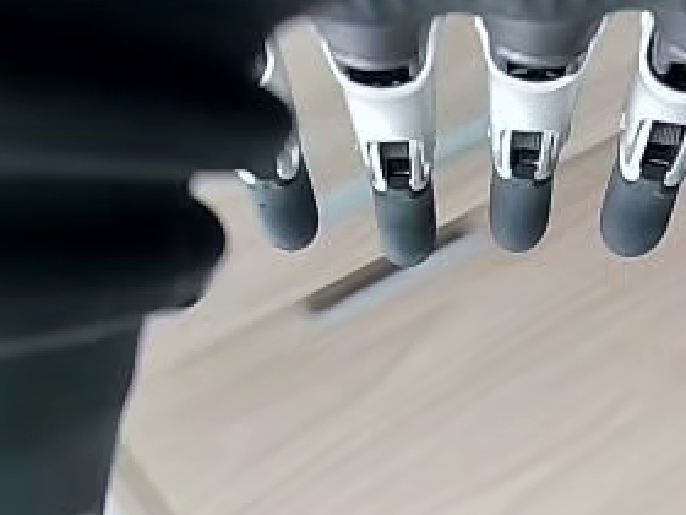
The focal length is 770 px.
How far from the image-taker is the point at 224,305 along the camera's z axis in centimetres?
46.4

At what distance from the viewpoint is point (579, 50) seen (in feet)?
0.525

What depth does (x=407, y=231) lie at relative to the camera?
0.696 ft

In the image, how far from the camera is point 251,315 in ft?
1.555

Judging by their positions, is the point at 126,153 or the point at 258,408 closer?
the point at 126,153

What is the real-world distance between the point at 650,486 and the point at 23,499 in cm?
68.7

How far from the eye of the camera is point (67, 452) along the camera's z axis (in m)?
0.073

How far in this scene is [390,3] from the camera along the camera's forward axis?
88 mm

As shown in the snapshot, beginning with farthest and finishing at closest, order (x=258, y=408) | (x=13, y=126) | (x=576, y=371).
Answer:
(x=576, y=371) → (x=258, y=408) → (x=13, y=126)

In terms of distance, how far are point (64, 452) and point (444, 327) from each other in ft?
1.550

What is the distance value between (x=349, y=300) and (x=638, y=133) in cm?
34.2

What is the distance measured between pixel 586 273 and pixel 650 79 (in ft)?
1.449

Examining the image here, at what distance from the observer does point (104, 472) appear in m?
0.081

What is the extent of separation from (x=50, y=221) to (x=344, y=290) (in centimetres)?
43.9

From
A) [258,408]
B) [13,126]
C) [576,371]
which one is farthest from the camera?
[576,371]

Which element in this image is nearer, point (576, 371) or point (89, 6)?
point (89, 6)

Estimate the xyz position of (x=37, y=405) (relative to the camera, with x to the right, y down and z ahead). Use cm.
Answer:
(-2.6, 1.2, 6.4)

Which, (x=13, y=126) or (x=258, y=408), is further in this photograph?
(x=258, y=408)

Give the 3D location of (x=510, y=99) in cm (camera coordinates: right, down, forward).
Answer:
(3.6, -3.3, 17.3)

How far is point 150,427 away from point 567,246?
315mm

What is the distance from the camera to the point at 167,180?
67 millimetres

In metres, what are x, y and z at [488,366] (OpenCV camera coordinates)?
(0.107, 0.079, 0.558)

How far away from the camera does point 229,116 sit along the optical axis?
6.9cm
